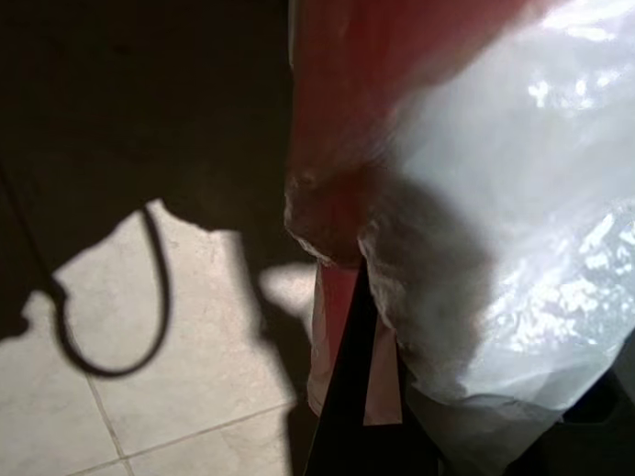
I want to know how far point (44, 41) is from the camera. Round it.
13 inches

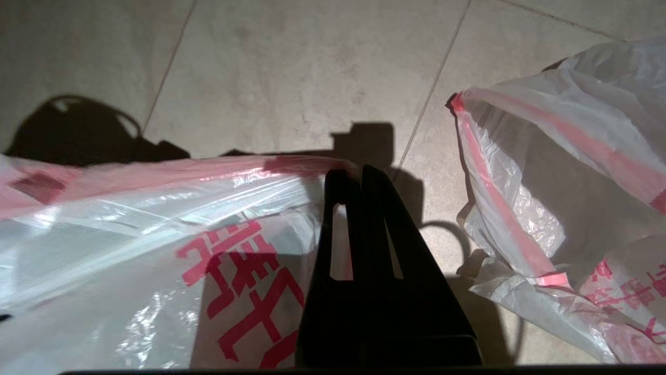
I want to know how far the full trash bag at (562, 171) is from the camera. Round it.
14 inches

